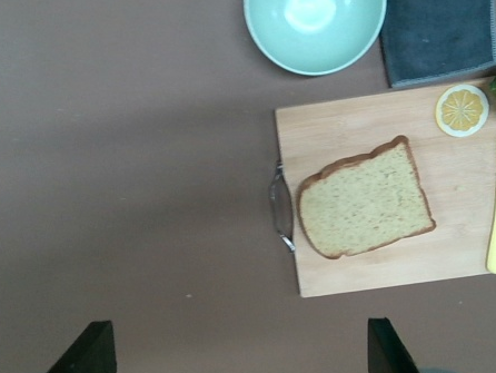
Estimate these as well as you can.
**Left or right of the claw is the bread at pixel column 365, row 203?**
Right, as far as I can tell.

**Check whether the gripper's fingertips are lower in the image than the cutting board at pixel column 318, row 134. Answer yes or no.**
Yes.

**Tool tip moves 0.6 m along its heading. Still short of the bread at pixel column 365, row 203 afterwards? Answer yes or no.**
no

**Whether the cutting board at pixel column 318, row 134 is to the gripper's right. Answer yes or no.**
yes

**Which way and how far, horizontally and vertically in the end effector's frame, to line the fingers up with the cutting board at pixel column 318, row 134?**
The gripper should go 0.067 m right and 0.061 m up.

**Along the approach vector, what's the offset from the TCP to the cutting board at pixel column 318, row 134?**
0.324 m from the fingertips.

